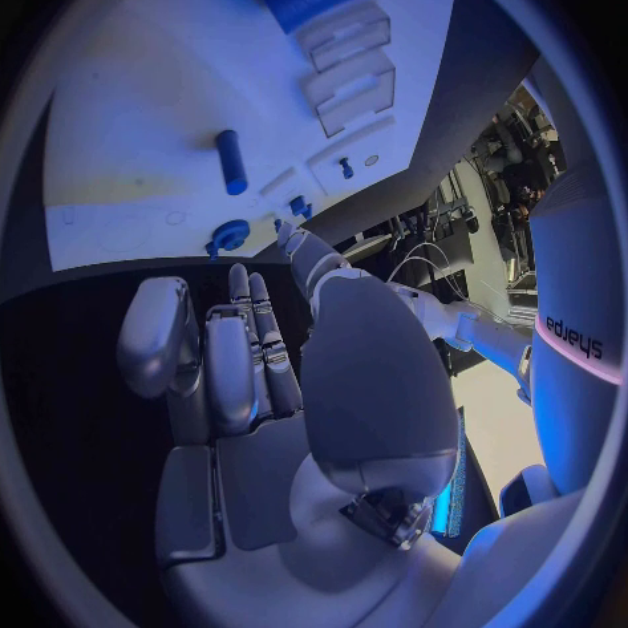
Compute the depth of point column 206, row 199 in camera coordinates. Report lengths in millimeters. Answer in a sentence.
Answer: Seen from the camera, point column 206, row 199 lies at a depth of 156 mm.
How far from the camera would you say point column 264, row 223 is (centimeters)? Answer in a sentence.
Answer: The estimated depth of point column 264, row 223 from the camera is 29.0 cm.
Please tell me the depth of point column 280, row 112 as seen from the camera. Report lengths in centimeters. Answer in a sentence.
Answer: The camera sees point column 280, row 112 at a depth of 10.6 cm.
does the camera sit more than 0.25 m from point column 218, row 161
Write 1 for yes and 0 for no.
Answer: 0
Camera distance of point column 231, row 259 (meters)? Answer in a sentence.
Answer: From the viewpoint of this photo, point column 231, row 259 is 0.383 m away.
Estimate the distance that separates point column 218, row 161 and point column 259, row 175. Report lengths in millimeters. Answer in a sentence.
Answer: Point column 259, row 175 lies at a distance from point column 218, row 161 of about 59 mm.
